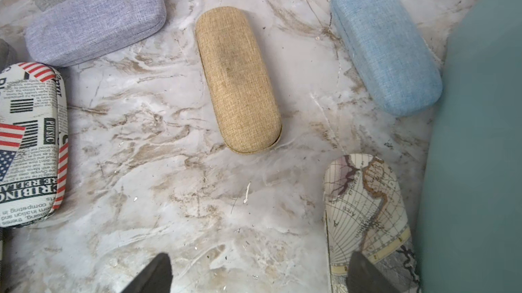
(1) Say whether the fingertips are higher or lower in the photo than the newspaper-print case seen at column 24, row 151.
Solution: Lower.
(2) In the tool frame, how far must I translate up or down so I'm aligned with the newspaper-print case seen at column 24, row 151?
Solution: Down by 0.023 meters.
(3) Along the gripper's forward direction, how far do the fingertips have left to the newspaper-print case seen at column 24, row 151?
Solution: 0.124 meters.
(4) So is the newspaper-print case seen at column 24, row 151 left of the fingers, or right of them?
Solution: Left.
